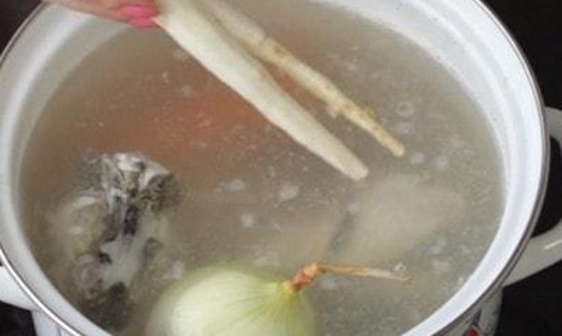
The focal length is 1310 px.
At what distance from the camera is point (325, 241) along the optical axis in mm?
708

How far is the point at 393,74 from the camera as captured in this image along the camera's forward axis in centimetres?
77

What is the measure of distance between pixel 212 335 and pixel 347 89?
191 millimetres

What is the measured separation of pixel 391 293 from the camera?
0.69 metres

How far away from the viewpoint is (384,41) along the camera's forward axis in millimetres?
777

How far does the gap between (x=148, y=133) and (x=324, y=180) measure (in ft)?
0.34

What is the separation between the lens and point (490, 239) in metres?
0.69

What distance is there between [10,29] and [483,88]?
13.0 inches

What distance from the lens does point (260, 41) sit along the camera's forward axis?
2.26 feet

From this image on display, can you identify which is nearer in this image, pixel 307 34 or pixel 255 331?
pixel 255 331

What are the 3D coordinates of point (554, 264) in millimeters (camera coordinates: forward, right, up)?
(735, 153, -54)

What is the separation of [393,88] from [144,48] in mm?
149

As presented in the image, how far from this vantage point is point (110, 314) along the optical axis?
67 cm

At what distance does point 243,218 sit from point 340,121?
0.08 m

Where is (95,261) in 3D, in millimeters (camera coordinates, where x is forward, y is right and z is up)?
(686, -97, -49)

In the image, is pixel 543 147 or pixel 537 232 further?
pixel 537 232

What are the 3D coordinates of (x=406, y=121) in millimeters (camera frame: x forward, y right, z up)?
(747, 72, 26)

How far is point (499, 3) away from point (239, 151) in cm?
24

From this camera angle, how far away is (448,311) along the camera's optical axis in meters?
0.60

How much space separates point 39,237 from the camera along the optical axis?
2.26ft

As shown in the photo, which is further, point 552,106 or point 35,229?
point 552,106
